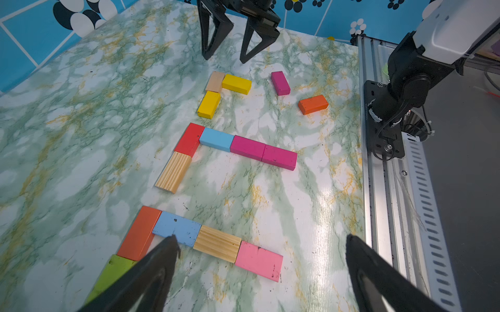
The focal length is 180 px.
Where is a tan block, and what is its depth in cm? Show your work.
Location: (216, 243)
Edges: (197, 236), (238, 251)
Apparent span = sqrt((238 - 197)**2 + (251 - 236)**2) = 44 px
Physical span ~ 5.9 cm
Distance from the camera = focal length * physical span / apparent span = 180 * 5.9 / 44 = 24.1 cm
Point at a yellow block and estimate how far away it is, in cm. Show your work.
Location: (235, 83)
Edges: (223, 80), (250, 88)
Apparent span = sqrt((250 - 223)**2 + (88 - 80)**2) = 28 px
Physical span ~ 6.4 cm
Distance from the camera = focal length * physical span / apparent span = 180 * 6.4 / 28 = 41.1 cm
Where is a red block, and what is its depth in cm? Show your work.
Location: (188, 143)
Edges: (183, 153), (198, 125)
Apparent span = sqrt((198 - 183)**2 + (153 - 125)**2) = 32 px
Physical span ~ 5.7 cm
Distance from the camera = focal length * physical span / apparent span = 180 * 5.7 / 32 = 32.1 cm
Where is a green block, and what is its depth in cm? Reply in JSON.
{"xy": [118, 264], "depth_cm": 21.9}
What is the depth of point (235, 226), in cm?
26.5
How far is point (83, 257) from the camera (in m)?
0.232
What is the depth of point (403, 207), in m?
0.300
